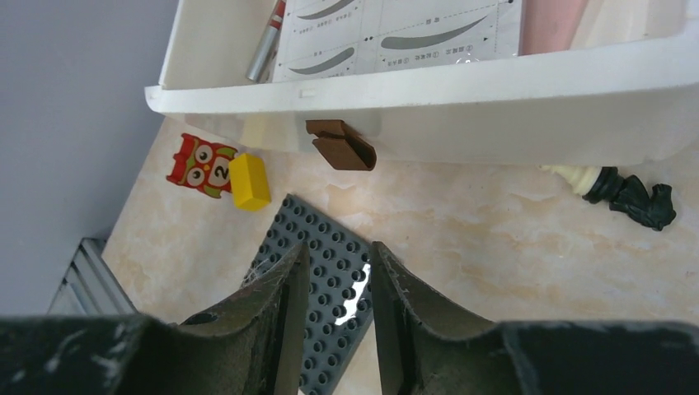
[request] Determine the vector, in m, from the camera's origin to the brown tab handle, with components along x right, y down, z forward.
[reply] -0.001, -0.022, 0.165
